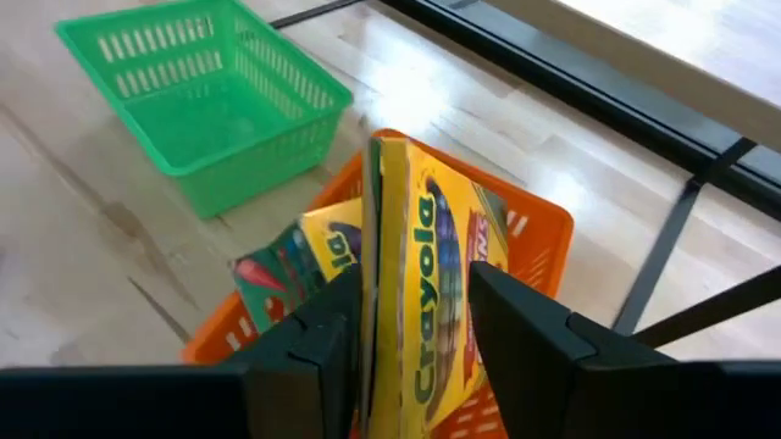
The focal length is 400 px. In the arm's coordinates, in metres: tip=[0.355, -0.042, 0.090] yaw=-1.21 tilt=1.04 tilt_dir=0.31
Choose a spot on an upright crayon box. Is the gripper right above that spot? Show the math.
Upright crayon box: at (426, 281)
Spot straight below the gripper: (426, 285)
Gap right in the picture ≈ -0.003 m
Gap up in the picture ≈ -0.006 m
Picture right, in the arm's axes = (cos(yaw), sin(yaw)) = (cos(-1.21), sin(-1.21)) = (0.353, -0.936)
Picture up, in the arm's axes = (-sin(yaw), cos(yaw)) = (0.936, 0.353)
Move = gap right × picture right + gap up × picture up = -0.003 × (0.353, -0.936) + (-0.006) × (0.936, 0.353) = (-0.007, 0.001) m
Goal = tip + move = (0.355, -0.042) + (-0.007, 0.001) = (0.348, -0.041) m
Length of the move = √((-0.007)² + 0.001²) = 0.007 m
Lined up (within 0.02 m)? 0.007 < 0.02, so yes
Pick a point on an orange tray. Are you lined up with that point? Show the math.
Orange tray: at (536, 226)
Spot straight below the gripper: (426, 285)
Gap right in the picture ≈ 0.070 m
Gap up in the picture ≈ 0.071 m
Picture right, in the arm's axes = (cos(yaw), sin(yaw)) = (cos(-1.21), sin(-1.21)) = (0.353, -0.936)
Picture up, in the arm's axes = (-sin(yaw), cos(yaw)) = (0.936, 0.353)
Move = gap right × picture right + gap up × picture up = 0.070 × (0.353, -0.936) + 0.071 × (0.936, 0.353) = (0.091, -0.040) m
Goal = tip + move = (0.355, -0.042) + (0.091, -0.040) = (0.446, -0.082) m
Length of the move = √(0.091² + (-0.040)²) = 0.099 m
Lined up (within 0.02 m)? 0.099 ≥ 0.02, so no
